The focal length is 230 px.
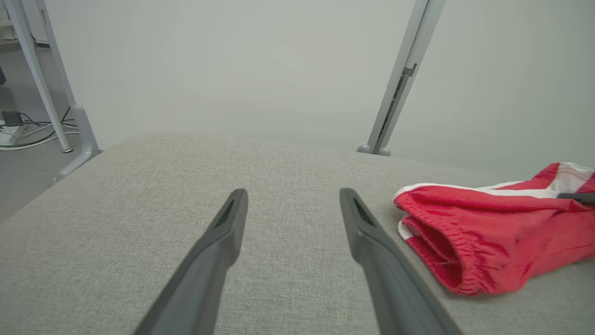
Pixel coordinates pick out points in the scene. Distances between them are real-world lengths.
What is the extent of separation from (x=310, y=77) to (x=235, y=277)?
618 millimetres

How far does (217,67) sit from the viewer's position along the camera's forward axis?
0.683m

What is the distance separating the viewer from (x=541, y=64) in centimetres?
63.5

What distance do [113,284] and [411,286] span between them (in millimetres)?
221

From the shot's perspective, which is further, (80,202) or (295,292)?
(80,202)

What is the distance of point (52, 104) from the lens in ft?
2.892

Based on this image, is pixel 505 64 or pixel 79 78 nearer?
pixel 505 64

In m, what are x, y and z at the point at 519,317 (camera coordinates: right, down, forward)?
(0.195, 0.132, 0.186)

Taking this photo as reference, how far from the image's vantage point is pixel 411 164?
0.432 metres

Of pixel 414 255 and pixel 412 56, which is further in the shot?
pixel 412 56

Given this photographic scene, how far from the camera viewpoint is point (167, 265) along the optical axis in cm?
19.3

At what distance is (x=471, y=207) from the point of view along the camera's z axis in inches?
10.46

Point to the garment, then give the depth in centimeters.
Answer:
[493,234], 20.2 centimeters

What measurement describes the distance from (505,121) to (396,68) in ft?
1.365

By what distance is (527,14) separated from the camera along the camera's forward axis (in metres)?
0.576

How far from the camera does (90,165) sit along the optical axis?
320 millimetres

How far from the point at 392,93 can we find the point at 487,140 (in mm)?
383

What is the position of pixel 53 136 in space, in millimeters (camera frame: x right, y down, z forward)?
(-1185, -155, 1085)
